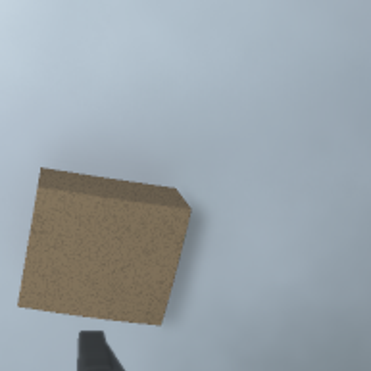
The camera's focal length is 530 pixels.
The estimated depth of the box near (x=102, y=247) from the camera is 14.6 inches.
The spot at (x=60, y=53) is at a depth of 15.1 inches.
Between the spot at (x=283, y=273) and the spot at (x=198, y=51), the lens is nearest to the spot at (x=198, y=51).
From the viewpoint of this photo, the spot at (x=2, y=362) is 17.5 inches away.
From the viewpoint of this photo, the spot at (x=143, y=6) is 15.3 inches away.
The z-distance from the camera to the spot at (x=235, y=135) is 17.0 inches.
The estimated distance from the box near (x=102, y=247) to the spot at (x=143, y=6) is 7.1 inches.
